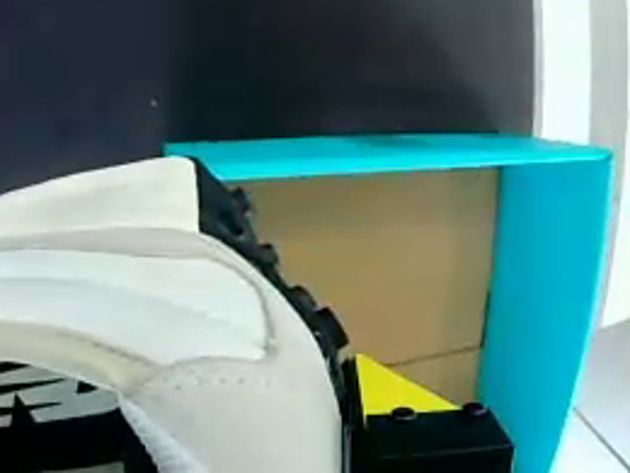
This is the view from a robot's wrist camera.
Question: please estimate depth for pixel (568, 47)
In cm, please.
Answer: 136.6 cm

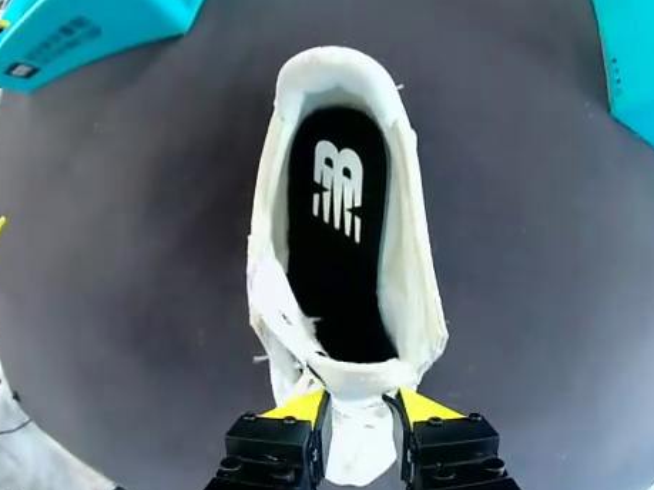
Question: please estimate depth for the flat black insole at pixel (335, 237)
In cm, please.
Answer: 18.1 cm

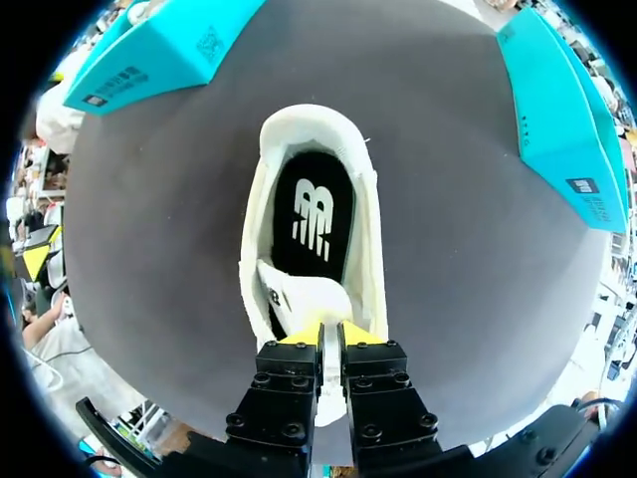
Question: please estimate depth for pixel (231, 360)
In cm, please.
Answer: 21.7 cm

